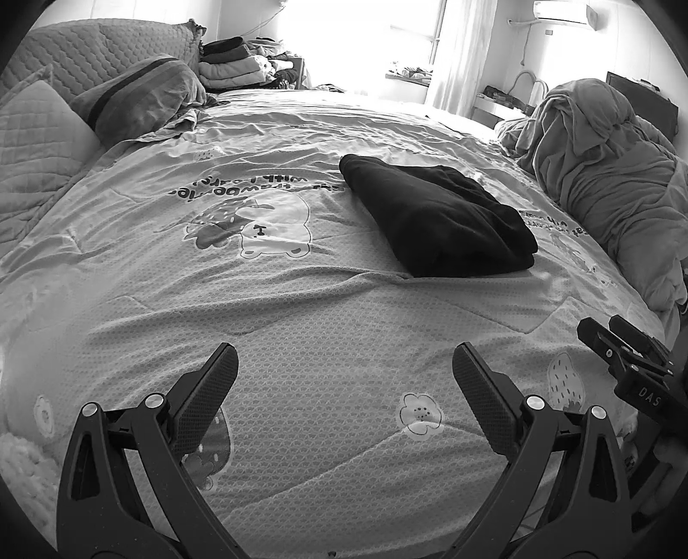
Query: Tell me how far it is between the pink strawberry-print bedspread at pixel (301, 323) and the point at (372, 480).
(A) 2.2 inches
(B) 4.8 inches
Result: B
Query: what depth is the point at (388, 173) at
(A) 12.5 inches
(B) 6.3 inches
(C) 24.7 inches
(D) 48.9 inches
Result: A
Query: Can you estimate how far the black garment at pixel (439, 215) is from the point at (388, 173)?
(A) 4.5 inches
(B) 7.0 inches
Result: A
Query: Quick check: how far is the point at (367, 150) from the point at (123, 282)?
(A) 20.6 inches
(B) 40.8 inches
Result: A
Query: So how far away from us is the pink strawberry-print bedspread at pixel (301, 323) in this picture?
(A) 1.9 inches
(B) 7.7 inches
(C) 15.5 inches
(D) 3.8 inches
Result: B
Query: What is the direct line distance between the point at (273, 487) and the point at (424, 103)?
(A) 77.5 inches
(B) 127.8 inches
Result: B
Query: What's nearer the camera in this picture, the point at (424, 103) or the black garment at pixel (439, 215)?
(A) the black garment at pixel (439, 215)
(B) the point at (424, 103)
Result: A
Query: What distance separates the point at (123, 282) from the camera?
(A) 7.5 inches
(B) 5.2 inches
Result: A
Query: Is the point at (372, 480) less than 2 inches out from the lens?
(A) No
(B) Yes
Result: A
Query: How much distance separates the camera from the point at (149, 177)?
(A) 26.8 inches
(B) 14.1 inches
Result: B
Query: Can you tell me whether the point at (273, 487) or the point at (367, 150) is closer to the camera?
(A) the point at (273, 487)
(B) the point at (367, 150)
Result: A
